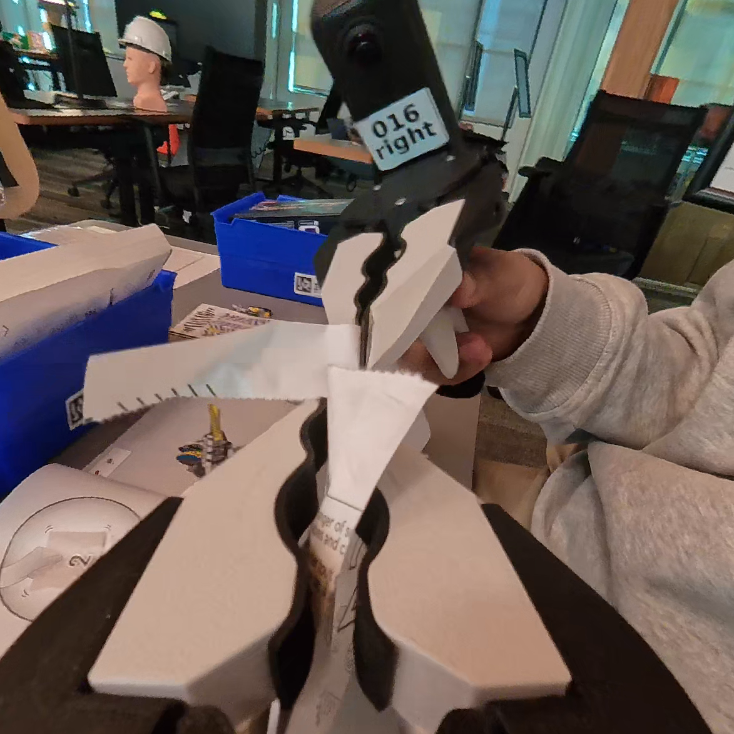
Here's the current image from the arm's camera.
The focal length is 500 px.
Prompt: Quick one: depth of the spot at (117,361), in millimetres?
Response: 147 millimetres.

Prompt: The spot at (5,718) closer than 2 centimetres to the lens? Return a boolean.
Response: False

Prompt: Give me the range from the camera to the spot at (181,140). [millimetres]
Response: 4139 millimetres.

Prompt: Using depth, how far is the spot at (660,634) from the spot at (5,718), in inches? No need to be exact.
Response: 11 inches.

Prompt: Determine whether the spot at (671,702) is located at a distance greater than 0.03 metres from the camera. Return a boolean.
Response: True

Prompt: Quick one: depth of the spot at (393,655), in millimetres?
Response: 64 millimetres.

